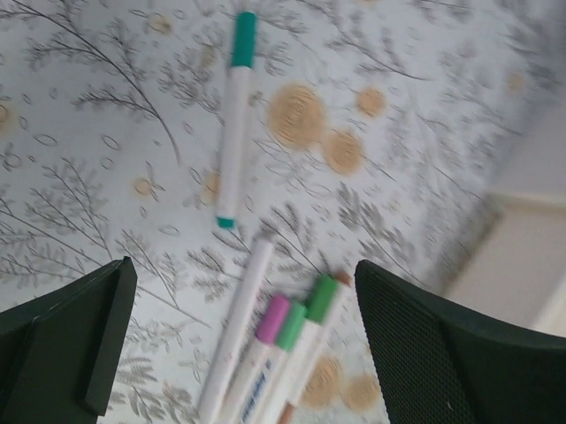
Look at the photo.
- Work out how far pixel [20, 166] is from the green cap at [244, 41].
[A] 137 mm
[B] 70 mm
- [A] 137 mm
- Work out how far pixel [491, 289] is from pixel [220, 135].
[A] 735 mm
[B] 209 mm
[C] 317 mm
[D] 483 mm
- [B] 209 mm
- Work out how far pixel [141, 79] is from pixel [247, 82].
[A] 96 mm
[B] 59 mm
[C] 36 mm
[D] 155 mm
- [B] 59 mm
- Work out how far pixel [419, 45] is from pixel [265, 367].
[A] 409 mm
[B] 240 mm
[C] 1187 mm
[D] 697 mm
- [B] 240 mm
